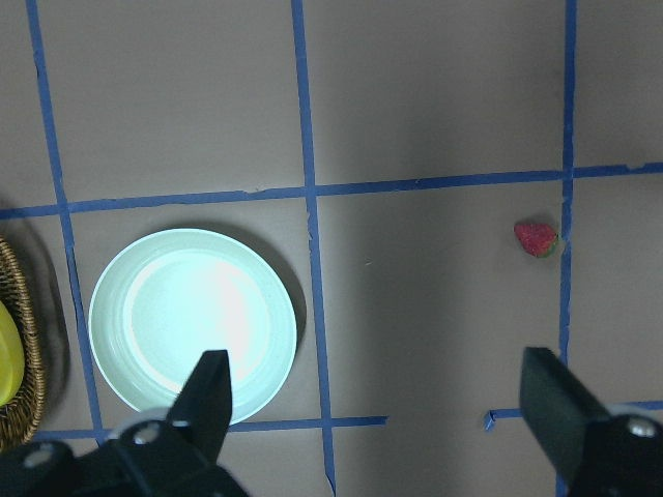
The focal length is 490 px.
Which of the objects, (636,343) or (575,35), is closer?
(575,35)

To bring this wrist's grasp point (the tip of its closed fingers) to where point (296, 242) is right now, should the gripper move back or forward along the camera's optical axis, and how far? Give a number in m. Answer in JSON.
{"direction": "forward", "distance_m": 0.300}

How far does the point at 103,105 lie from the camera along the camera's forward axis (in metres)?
0.445

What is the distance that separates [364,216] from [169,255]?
0.186 meters

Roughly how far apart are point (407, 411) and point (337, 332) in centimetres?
10.7

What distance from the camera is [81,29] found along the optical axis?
435 millimetres

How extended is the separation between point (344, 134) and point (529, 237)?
0.191 metres

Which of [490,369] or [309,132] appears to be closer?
[309,132]

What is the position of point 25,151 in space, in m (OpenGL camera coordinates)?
(-0.295, 0.090, -0.453)

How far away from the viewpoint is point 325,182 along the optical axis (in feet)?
1.479

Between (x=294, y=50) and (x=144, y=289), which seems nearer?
(x=294, y=50)

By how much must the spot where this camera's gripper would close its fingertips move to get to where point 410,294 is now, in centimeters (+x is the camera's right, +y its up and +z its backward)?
(5.6, -0.7, -30.5)

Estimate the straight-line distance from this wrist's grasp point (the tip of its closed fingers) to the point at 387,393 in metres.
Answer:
0.340

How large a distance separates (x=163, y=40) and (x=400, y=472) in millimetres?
474

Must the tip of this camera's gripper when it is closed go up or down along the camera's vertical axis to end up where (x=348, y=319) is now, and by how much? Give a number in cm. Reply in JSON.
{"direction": "down", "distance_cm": 3.1}

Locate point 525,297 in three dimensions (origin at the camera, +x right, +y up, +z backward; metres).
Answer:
(0.177, -0.048, -0.462)

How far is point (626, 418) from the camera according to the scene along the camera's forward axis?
0.339 ft

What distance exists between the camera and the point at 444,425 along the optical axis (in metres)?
0.483

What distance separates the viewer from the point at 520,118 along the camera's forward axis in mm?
439

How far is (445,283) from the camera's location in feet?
1.514

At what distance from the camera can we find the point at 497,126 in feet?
1.444

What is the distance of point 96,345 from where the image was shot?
454 millimetres

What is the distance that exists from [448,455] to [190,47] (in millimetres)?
463

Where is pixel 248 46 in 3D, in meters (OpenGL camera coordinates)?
(-0.082, 0.180, -0.434)

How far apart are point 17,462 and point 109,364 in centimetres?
41.0
